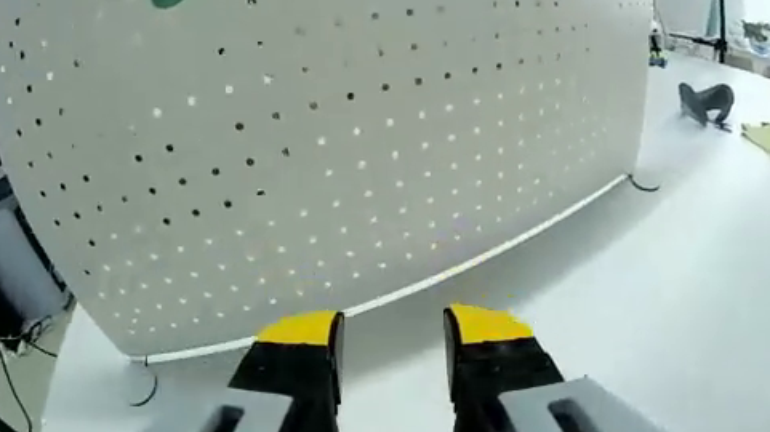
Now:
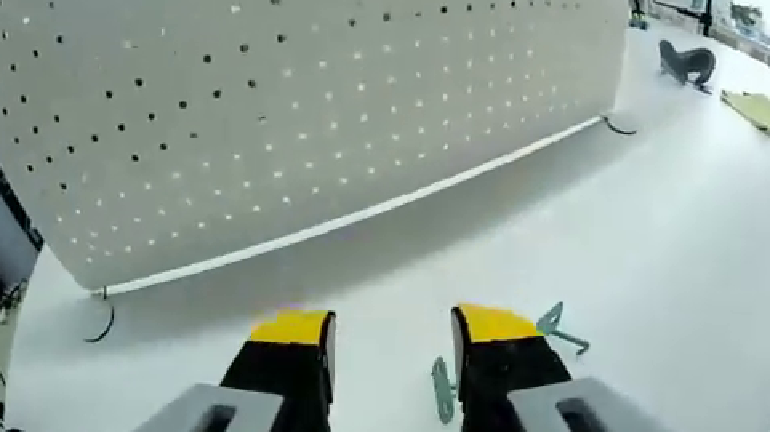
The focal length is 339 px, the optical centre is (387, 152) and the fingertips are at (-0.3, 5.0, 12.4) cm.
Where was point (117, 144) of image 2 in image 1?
[147, 206]
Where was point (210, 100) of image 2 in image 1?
[243, 167]
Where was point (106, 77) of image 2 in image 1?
[135, 142]
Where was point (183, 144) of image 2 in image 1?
[215, 210]
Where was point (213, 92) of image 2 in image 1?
[246, 159]
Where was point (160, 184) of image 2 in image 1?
[193, 248]
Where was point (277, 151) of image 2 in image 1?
[311, 218]
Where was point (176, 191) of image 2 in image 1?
[209, 255]
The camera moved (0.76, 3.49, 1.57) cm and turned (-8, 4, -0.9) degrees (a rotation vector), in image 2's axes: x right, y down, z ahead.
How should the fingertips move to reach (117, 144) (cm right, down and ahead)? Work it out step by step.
Same point in image 1: (147, 206)
Lens distortion: too large to triangulate
Depth by eye ≈ 18.6 cm
Right of the camera ≈ -19.4 cm
Down from the camera ≈ -0.5 cm
Offset = (right, down, depth) − fingertips = (-19.4, -0.5, 18.6) − (-0.3, 5.0, 12.4) = (-19.1, -5.5, 6.2) cm
Between the fingers? no
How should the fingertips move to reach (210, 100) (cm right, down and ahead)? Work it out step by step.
Same point in image 1: (243, 167)
Lens distortion: too large to triangulate
Depth by eye ≈ 20.7 cm
Right of the camera ≈ -12.1 cm
Down from the camera ≈ -3.6 cm
Offset = (right, down, depth) − fingertips = (-12.1, -3.6, 20.7) − (-0.3, 5.0, 12.4) = (-11.8, -8.6, 8.3) cm
Between the fingers? no
